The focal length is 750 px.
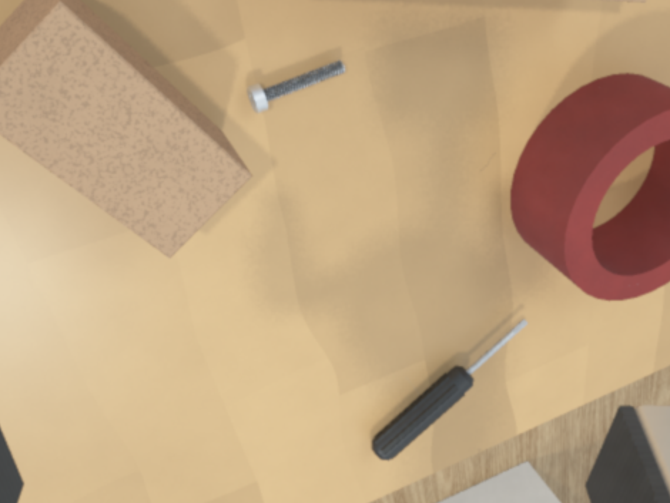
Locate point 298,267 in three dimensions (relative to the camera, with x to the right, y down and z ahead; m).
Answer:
(-0.018, 0.008, 0.369)

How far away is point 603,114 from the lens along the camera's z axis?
35.6 centimetres

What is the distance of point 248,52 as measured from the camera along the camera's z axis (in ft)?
1.01

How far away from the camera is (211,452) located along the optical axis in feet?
1.34

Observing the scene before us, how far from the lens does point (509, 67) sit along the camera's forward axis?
357 millimetres

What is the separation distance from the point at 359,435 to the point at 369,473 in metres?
0.04

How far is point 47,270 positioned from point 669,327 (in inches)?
15.71

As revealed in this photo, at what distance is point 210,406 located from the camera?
39.3cm

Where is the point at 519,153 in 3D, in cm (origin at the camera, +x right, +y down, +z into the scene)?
(9.4, -5.0, 38.5)

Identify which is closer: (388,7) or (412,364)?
(388,7)

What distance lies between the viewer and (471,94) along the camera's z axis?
357 mm

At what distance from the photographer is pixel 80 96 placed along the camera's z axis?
0.24 meters

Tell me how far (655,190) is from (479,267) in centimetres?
10.7

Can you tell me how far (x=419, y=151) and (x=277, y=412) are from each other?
0.536ft

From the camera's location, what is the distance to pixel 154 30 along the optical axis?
0.950ft
